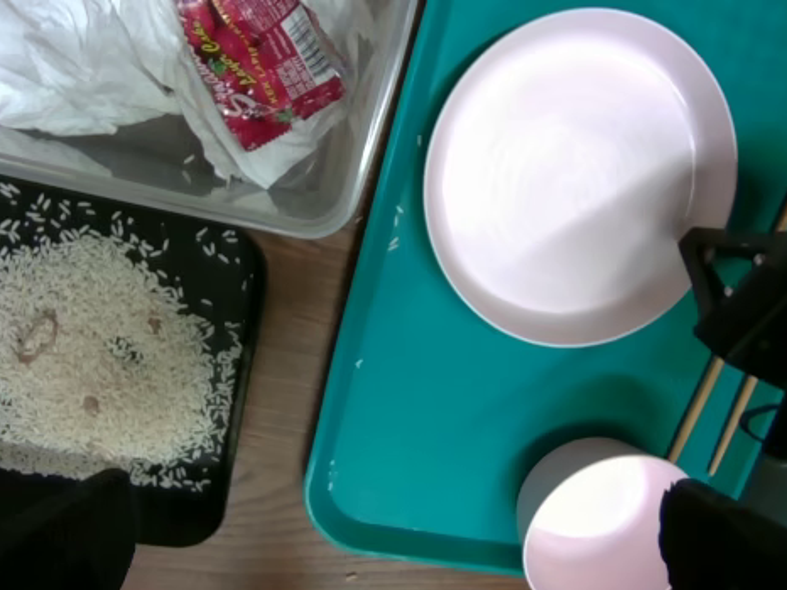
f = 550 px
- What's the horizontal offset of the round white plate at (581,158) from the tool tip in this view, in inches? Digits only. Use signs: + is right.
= +4.2
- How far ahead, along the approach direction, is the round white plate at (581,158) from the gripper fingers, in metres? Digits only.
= 0.260
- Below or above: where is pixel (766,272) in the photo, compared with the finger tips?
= above
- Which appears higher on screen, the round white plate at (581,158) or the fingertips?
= the round white plate at (581,158)
